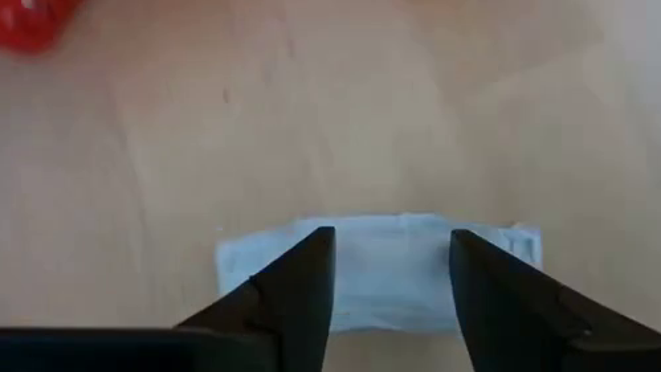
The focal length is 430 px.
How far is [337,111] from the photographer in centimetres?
13.3

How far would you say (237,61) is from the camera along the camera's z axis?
140 mm

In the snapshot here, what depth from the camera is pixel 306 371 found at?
3.28 inches

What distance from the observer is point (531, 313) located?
0.07 metres

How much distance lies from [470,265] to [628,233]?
0.206 feet

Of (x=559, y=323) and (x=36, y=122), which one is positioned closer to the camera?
(x=559, y=323)

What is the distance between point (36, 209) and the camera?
146 mm

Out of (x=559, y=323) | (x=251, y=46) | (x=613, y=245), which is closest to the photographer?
(x=559, y=323)

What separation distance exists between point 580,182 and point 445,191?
0.04 meters

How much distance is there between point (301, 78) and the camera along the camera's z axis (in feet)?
0.45

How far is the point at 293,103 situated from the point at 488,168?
0.06m

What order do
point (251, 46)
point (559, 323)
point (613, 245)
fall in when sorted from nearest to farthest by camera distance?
1. point (559, 323)
2. point (613, 245)
3. point (251, 46)

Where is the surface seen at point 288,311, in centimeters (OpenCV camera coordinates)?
(-0.6, 1.9, 6.7)

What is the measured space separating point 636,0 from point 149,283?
172 millimetres

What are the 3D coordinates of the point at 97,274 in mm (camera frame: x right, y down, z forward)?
(-74, 28, 140)

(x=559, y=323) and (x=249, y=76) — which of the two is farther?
(x=249, y=76)

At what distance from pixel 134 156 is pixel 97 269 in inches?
1.48

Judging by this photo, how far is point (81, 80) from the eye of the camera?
0.15 metres

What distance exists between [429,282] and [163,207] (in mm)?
86

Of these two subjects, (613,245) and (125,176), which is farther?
(125,176)

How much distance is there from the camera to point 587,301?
0.224ft

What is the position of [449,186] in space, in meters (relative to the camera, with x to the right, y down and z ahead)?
(0.035, 0.000, 0.126)

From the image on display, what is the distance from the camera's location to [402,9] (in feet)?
0.44
